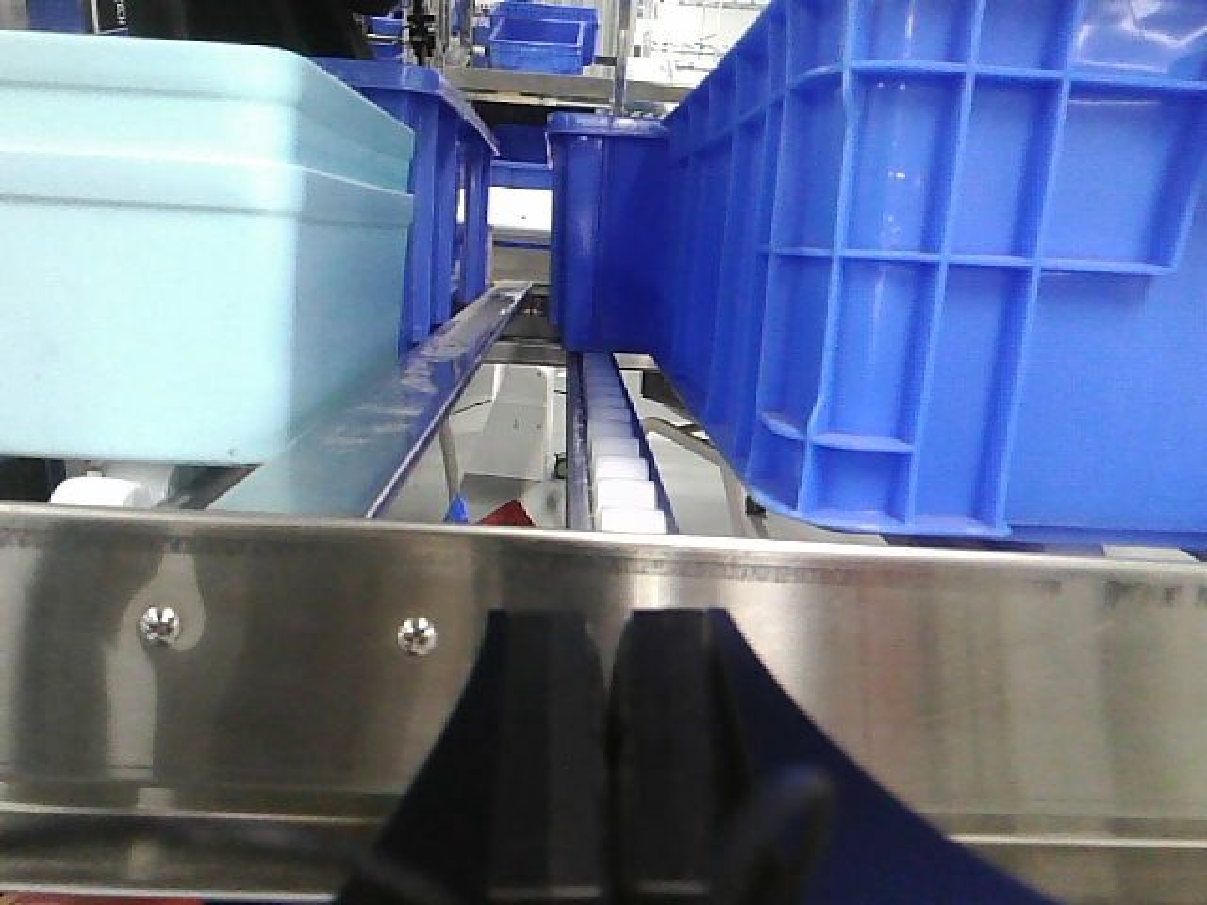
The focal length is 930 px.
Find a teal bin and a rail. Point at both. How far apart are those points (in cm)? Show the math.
Teal bin: at (191, 244), depth ≈ 28.5 cm
Rail: at (904, 660), depth ≈ 22.8 cm
Gap across the image ≈ 22.8 cm
Depth gap = 28.5 - 22.8 = 5.7 cm
Total distance = √(gap across the image² + depth gap²) = √(22.8² + 5.7²) = 23.5 cm
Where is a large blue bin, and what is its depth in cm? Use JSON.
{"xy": [942, 283], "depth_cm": 25.6}
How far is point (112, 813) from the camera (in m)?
0.220
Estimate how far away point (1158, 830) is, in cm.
23.2
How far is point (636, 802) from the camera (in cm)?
7.9
